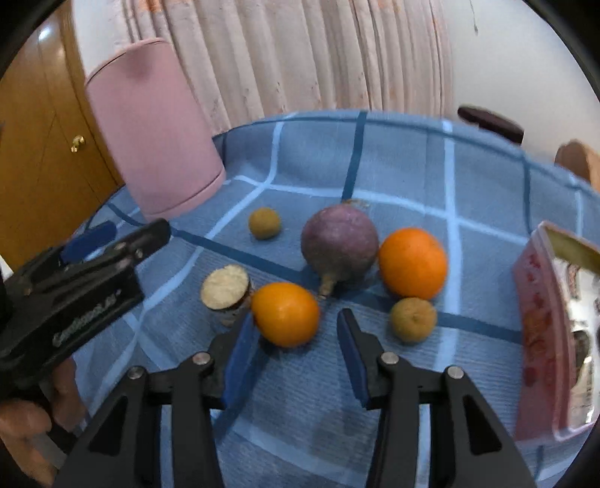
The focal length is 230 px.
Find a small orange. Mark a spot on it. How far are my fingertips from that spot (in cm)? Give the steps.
Where the fingertips would meet: at (294, 320), depth ≈ 12.9 cm
Small orange: at (286, 312), depth ≈ 11.2 cm
Ahead = object depth − fingertip depth = 11.2 − 12.9 = -1.7 cm
Right of the fingertips ≈ -0.4 cm
Down from the fingertips ≈ -0.9 cm
Total distance = √(ahead² + right² + down²) = √((-1.7)² + (-0.4)² + (-0.9)²) = 2.0 cm
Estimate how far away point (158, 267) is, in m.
0.20
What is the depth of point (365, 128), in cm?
22.3
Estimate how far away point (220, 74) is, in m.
0.66
